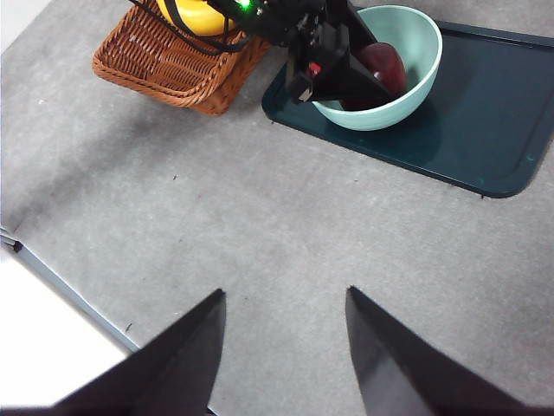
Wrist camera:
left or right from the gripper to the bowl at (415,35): Right.
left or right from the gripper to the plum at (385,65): Right.
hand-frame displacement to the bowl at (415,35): Right: 11.5 cm, up: 8.7 cm, forward: 27.1 cm.
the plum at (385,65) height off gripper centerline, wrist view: Up: 6.4 cm.
